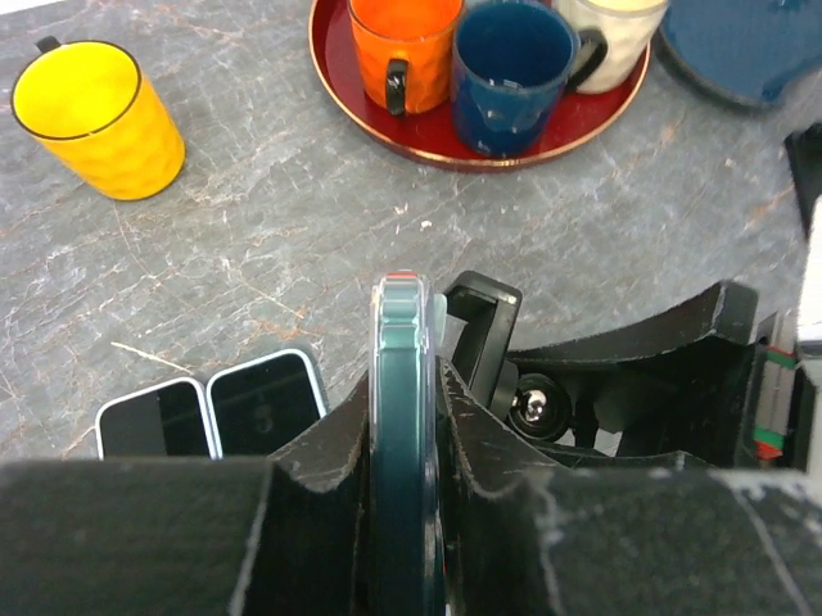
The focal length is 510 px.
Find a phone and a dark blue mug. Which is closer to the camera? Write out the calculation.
Phone: at (263, 401), depth: about 34.8 cm
Dark blue mug: at (515, 45), depth: about 39.5 cm
Compare the depths: 34.8 < 39.5
Closer: phone
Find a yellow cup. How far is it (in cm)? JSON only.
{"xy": [84, 99], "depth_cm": 38.5}
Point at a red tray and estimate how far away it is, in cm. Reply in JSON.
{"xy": [424, 137], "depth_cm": 42.9}
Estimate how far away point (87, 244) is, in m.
0.401
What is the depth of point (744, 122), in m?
0.440
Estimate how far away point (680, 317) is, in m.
0.155
